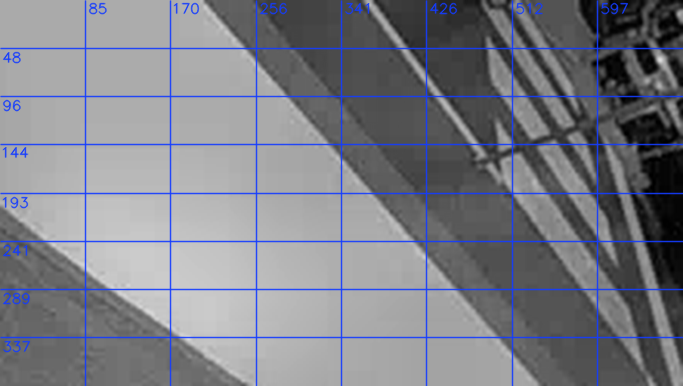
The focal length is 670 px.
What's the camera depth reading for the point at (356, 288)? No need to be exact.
58 cm.
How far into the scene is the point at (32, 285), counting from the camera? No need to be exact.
31 cm.
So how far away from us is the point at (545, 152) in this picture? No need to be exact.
525 cm.
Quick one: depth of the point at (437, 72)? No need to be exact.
380 cm.
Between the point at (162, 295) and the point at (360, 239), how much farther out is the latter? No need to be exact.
22 cm.
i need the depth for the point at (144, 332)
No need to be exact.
36 cm.
